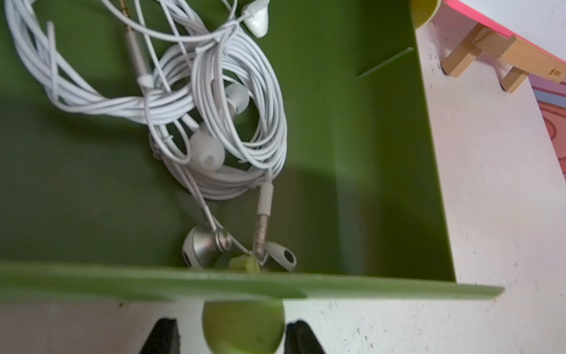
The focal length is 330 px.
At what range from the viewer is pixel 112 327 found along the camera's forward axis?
107 mm

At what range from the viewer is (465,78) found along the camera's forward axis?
1.244 feet

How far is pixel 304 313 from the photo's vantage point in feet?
0.532

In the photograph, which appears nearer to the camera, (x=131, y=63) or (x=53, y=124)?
(x=53, y=124)

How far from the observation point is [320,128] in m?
0.185

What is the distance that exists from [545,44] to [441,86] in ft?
0.485

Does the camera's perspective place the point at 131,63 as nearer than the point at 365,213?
Yes

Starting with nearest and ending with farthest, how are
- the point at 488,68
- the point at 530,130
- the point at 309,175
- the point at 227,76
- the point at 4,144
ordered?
the point at 4,144
the point at 227,76
the point at 309,175
the point at 488,68
the point at 530,130

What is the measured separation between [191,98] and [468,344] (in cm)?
24.1

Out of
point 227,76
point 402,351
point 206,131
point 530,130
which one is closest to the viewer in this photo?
point 206,131

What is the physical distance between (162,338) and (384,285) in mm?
56

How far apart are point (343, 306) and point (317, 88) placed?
10.8 cm

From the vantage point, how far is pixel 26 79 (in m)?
0.094

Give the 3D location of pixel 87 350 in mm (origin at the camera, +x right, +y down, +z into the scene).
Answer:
(-62, 51, 101)

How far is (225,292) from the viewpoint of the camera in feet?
0.204

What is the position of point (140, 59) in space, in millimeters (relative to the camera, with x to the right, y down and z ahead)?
(-51, -39, 112)

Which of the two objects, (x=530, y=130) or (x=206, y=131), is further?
(x=530, y=130)

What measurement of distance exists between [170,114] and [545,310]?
0.386 meters

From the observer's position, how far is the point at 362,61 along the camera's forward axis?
0.645 feet

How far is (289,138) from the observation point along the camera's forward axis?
6.66 inches

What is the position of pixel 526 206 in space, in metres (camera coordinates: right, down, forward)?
(0.253, 0.027, 0.391)

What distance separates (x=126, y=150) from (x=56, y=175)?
0.078 ft

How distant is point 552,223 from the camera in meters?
0.430
